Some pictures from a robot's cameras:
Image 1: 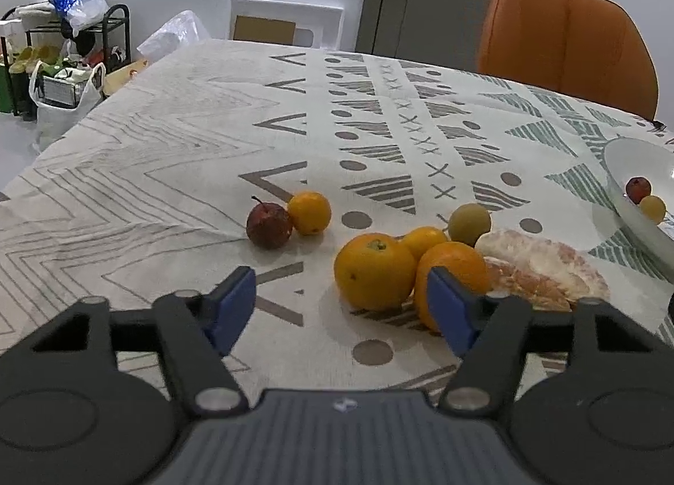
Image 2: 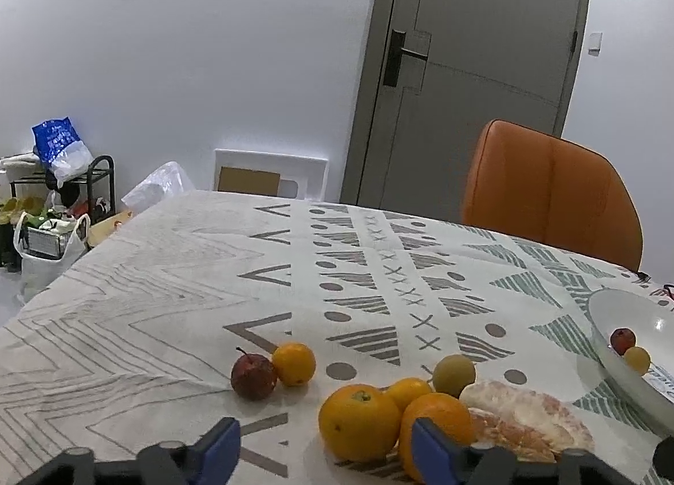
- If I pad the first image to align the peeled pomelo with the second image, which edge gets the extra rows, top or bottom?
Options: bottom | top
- top
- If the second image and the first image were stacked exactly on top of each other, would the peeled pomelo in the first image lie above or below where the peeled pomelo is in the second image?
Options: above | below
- above
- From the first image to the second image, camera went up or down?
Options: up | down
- up
